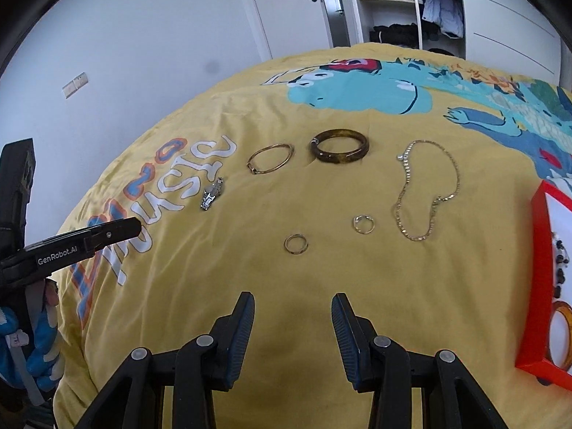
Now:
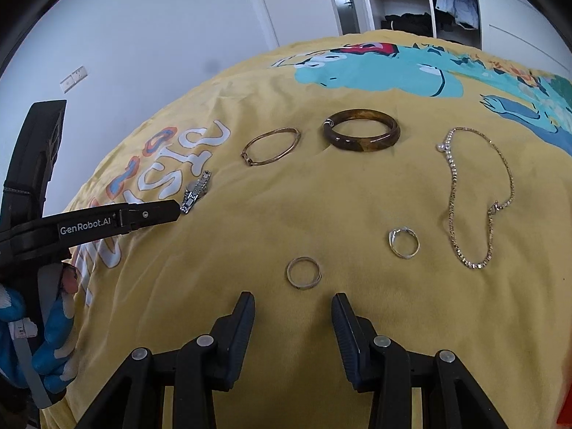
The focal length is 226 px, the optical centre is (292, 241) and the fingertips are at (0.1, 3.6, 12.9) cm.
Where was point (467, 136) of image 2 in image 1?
[424, 147]
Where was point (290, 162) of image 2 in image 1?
[285, 172]
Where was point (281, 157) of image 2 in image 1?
[279, 168]
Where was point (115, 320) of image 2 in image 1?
[147, 301]
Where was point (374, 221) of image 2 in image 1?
[344, 211]
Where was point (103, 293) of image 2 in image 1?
[133, 275]
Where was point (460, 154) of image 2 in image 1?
[416, 161]
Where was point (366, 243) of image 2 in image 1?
[338, 225]
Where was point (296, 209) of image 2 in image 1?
[290, 206]
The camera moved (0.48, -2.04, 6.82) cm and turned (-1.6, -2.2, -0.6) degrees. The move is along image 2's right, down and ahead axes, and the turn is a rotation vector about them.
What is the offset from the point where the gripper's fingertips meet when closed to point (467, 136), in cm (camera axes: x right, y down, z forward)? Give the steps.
Match in image 1: (424, 147)
Lens distortion: too large to triangulate
Estimated depth ≈ 15.9 cm
Right of the camera ≈ 17.8 cm
Down from the camera ≈ -10.7 cm
From the fingertips = (right, down, depth) − fingertips = (17.8, -10.7, 15.9) − (0.1, 3.6, 12.9) = (17.7, -14.3, 3.0) cm
Would closing now pinch that exact spot? no
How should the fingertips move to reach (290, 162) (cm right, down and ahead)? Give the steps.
Match in image 1: (285, 172)
Lens distortion: small
Without the rotation = (285, 172) rotated by (1.6, 2.2, 0.6) degrees = (294, 165)
Parallax in x = 294 − 290 = 4 px, too small to triangulate
Estimated depth ≈ 19.1 cm
Right of the camera ≈ -0.2 cm
Down from the camera ≈ -6.9 cm
From the fingertips = (right, down, depth) − fingertips = (-0.2, -6.9, 19.1) − (0.1, 3.6, 12.9) = (-0.3, -10.5, 6.2) cm
Would closing now pinch that exact spot? no
